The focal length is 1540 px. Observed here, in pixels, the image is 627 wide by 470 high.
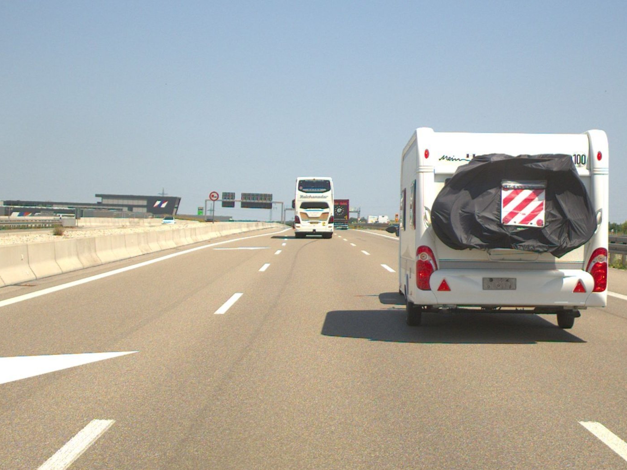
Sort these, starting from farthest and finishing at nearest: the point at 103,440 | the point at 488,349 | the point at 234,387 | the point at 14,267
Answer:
the point at 14,267 > the point at 488,349 > the point at 234,387 > the point at 103,440

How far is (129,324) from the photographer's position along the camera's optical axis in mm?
20678

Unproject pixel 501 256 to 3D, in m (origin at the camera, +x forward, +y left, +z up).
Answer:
(16.86, -2.06, -0.24)

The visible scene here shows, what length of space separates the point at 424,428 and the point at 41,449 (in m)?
2.71

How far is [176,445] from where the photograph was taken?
10.1 m

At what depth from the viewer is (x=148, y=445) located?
10.1 meters

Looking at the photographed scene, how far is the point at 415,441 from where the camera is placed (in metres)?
10.3

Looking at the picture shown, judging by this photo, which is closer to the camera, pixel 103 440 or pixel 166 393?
pixel 103 440

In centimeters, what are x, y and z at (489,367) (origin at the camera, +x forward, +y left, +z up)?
(1525, -174, -130)

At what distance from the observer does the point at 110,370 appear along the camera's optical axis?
48.4ft

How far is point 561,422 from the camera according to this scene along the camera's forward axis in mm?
11325

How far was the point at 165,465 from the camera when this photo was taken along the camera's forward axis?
9.28 m

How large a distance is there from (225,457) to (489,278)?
25.3 ft

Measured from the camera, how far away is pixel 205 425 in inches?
433

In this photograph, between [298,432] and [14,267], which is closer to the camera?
[298,432]

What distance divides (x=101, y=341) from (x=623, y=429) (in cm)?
839

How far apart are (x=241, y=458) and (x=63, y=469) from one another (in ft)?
3.62

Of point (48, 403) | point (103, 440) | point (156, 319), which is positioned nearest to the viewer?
point (103, 440)

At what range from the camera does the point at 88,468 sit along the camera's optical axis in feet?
30.3

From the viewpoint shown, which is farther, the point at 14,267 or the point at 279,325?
the point at 14,267

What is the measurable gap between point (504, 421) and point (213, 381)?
11.5 ft

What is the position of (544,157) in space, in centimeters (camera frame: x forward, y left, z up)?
(1658, -249, 83)

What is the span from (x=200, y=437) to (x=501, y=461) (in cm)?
213
